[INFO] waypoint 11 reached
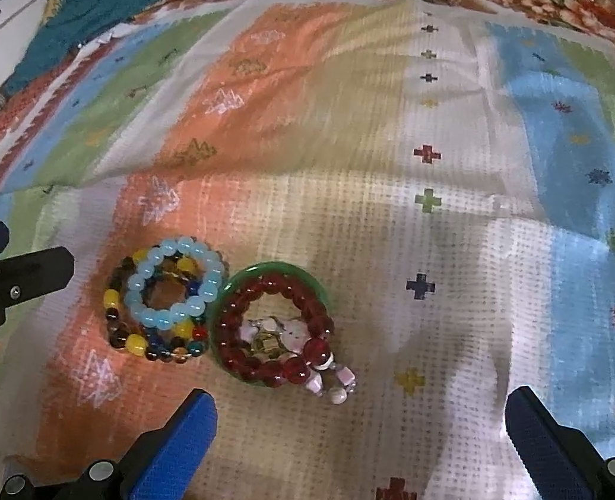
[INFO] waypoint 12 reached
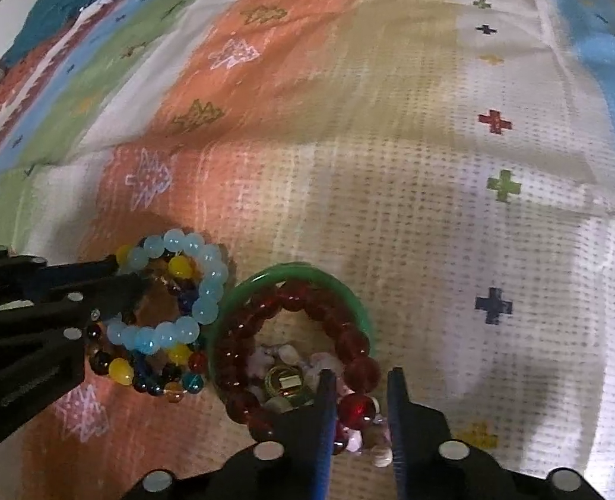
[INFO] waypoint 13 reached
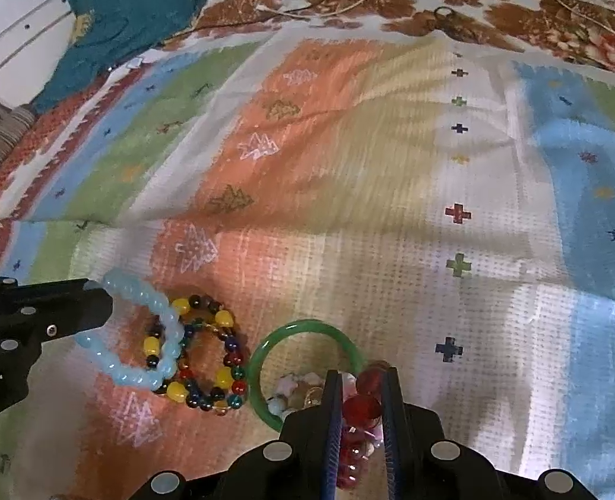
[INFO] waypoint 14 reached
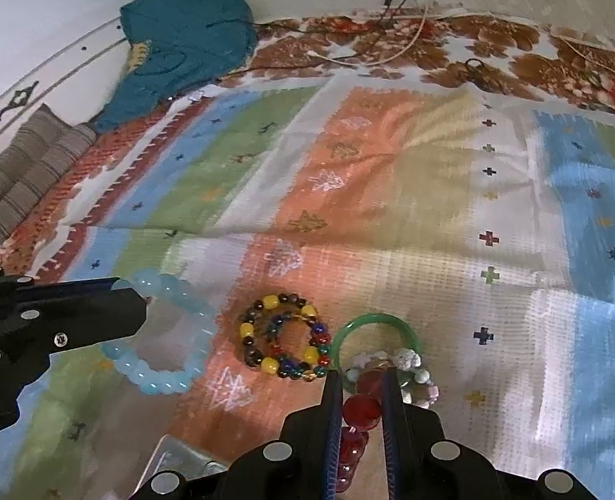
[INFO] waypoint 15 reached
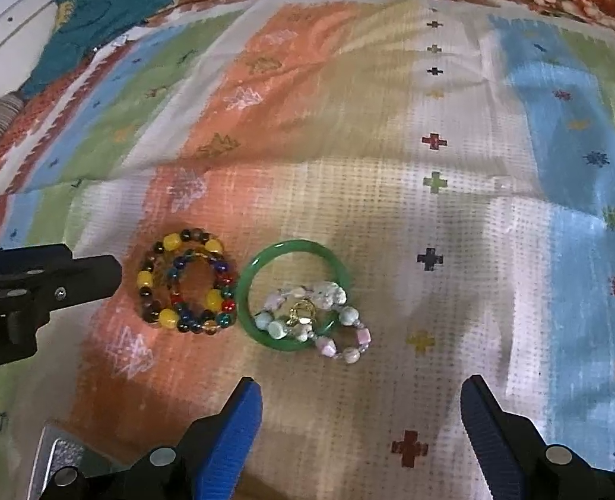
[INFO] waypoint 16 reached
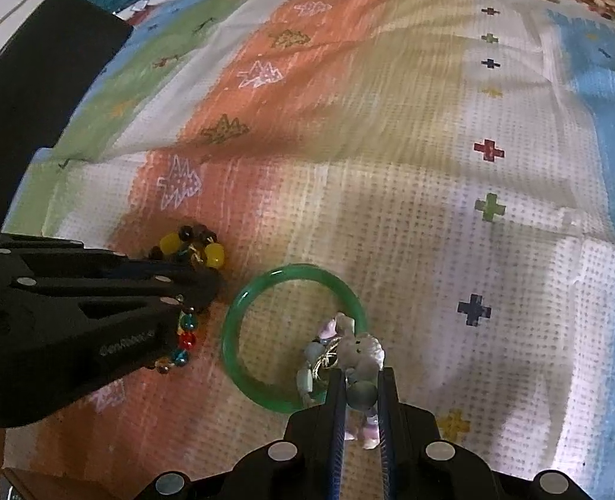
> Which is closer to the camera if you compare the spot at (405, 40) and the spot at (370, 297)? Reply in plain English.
That's the spot at (370, 297).
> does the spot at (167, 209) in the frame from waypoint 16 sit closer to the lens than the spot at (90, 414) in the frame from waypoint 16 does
no
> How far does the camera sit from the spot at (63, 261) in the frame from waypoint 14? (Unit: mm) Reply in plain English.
About 460 millimeters.
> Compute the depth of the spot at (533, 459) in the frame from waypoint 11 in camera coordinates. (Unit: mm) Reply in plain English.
73 millimeters.
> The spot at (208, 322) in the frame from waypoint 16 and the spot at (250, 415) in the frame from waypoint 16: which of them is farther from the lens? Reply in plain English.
The spot at (208, 322) in the frame from waypoint 16.
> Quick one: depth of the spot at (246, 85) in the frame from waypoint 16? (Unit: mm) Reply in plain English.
It's 290 millimeters away.
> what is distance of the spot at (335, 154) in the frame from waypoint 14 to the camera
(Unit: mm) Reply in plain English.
It's 468 millimeters away.
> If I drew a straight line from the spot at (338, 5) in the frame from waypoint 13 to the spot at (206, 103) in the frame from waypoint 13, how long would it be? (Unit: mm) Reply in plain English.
I get 362 millimeters.
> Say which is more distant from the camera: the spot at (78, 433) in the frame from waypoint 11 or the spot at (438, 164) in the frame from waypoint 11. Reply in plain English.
The spot at (438, 164) in the frame from waypoint 11 sits farther back.
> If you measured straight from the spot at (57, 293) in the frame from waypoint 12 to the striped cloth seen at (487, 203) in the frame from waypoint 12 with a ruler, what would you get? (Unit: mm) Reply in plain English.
About 190 millimeters.
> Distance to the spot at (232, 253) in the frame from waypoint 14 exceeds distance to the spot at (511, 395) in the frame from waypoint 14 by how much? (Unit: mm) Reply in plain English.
It's 153 millimeters farther away.
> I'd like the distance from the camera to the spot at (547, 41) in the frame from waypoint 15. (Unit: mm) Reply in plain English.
Maybe 356 millimeters.
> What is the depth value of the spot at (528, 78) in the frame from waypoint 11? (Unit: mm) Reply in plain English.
Roughly 309 millimeters.
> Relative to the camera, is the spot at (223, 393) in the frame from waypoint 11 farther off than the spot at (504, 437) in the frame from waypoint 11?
yes
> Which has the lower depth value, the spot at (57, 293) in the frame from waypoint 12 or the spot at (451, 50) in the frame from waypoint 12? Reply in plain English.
The spot at (57, 293) in the frame from waypoint 12 is closer.
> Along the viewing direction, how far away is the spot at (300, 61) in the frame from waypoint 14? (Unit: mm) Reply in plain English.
751 millimeters from the camera.
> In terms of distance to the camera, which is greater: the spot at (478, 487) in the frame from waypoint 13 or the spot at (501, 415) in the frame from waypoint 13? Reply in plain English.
The spot at (501, 415) in the frame from waypoint 13 is the farther one.
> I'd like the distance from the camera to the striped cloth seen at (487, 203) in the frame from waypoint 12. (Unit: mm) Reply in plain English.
Close to 151 millimeters.
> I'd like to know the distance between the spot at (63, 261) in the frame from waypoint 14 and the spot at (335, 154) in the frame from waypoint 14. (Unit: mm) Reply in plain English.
It's about 423 millimeters.
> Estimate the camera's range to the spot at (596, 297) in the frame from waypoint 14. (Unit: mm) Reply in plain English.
Close to 248 millimeters.
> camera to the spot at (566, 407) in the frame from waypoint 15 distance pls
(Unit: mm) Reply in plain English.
About 153 millimeters.
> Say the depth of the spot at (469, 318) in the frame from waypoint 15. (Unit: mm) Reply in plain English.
The depth is 191 millimeters.
